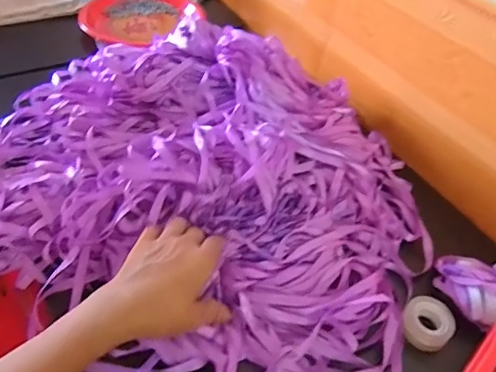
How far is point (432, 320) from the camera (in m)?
0.476
